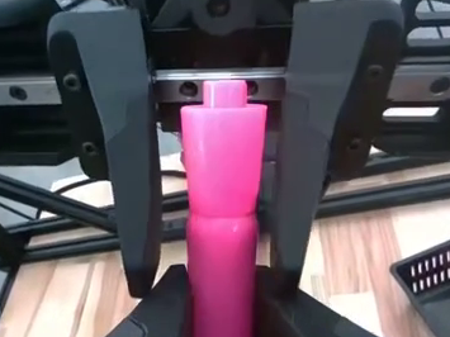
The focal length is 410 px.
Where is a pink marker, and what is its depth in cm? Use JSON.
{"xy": [222, 123], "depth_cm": 7.9}
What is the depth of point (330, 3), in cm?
10.1
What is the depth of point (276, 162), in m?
0.091
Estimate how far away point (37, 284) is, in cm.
60.0
